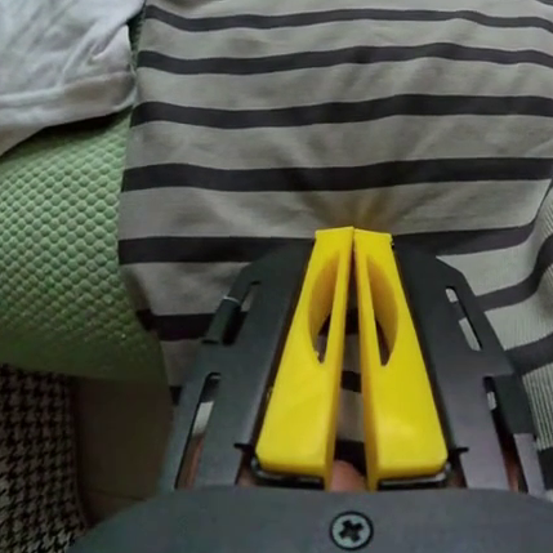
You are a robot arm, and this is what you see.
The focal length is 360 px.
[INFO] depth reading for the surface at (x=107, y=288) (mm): 224
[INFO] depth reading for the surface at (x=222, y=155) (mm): 205
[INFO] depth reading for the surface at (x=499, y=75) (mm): 174
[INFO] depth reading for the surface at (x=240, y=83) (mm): 212
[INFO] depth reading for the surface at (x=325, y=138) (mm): 195
